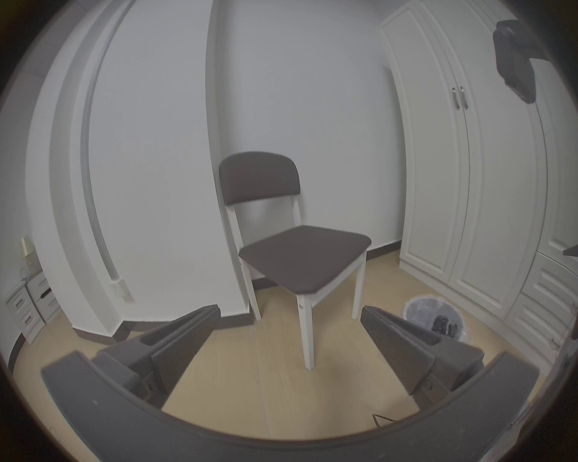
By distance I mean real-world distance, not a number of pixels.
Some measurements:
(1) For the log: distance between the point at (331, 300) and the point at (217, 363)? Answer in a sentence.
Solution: The 3D distance between the point at (331, 300) and the point at (217, 363) comes to 26.2 inches.
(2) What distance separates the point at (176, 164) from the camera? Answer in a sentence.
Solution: Seen from the camera, the point at (176, 164) lies at a depth of 18.1 inches.
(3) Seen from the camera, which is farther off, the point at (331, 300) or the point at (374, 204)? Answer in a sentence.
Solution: Comparing the point at (374, 204) and the point at (331, 300), the more distant object is the point at (374, 204).
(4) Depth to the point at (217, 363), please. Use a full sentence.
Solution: The distance from the camera to the point at (217, 363) comes out to 19.9 inches.
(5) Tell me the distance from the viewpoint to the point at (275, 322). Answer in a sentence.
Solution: Seen from the camera, the point at (275, 322) lies at a depth of 28.7 inches.
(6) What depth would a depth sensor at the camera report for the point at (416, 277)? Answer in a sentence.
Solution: Along the camera's viewing axis, the point at (416, 277) is 33.4 inches out.
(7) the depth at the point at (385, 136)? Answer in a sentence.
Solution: In camera coordinates, the point at (385, 136) has a depth of 35.7 inches.
